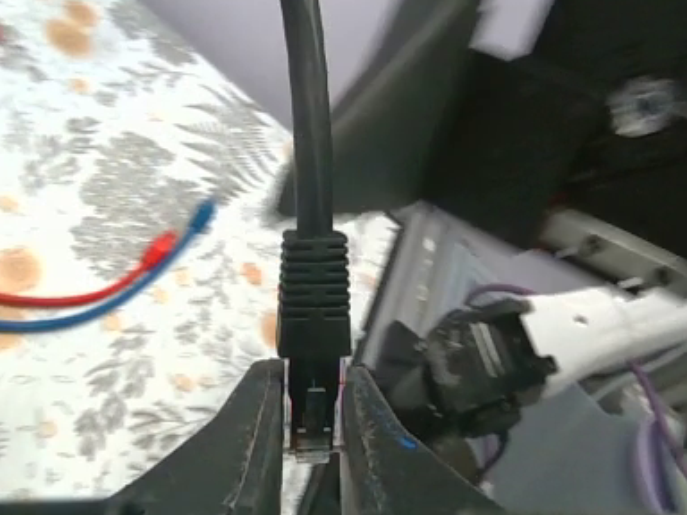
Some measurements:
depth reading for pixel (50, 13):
58.9 cm
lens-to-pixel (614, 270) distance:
19.9 cm
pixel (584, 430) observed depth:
75.9 cm
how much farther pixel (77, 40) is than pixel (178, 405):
13.4 cm
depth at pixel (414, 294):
69.9 cm
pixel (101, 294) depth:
46.5 cm
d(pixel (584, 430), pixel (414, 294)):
25.1 cm
